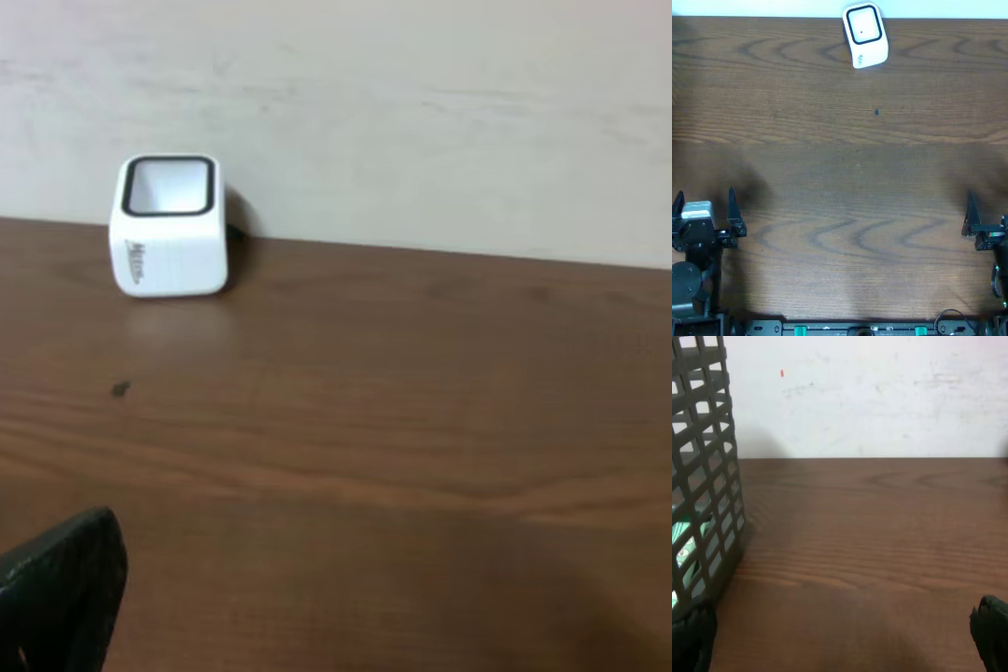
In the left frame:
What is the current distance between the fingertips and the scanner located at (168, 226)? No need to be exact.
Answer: About 43 cm.
